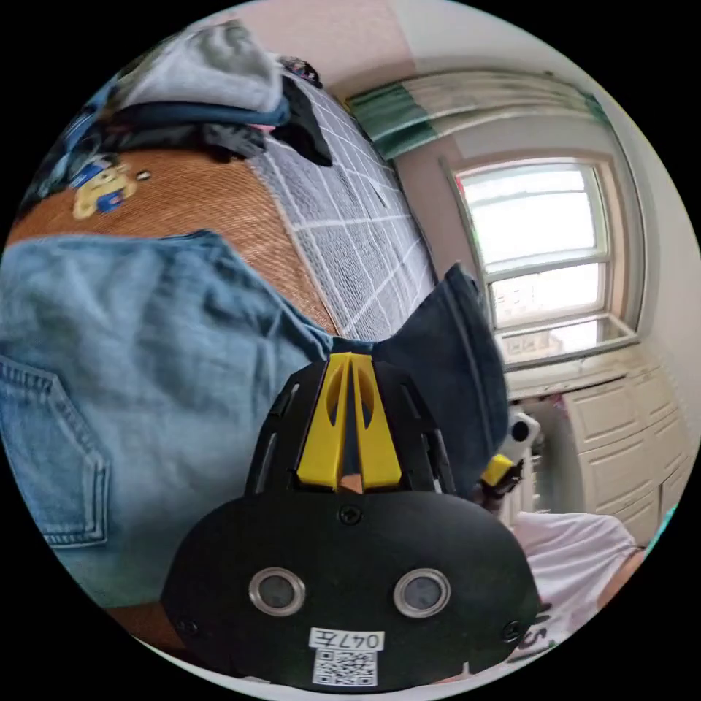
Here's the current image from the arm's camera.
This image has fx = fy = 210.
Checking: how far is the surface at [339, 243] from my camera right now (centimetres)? Its depth is about 61.8 cm.
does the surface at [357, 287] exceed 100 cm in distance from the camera No
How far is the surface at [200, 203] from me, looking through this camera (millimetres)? About 227 mm from the camera.
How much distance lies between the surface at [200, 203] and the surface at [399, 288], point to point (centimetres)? Close to 106.2 cm.
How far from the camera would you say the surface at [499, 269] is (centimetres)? Its depth is about 242.2 cm.
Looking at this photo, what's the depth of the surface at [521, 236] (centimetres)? It's 206.9 cm away.
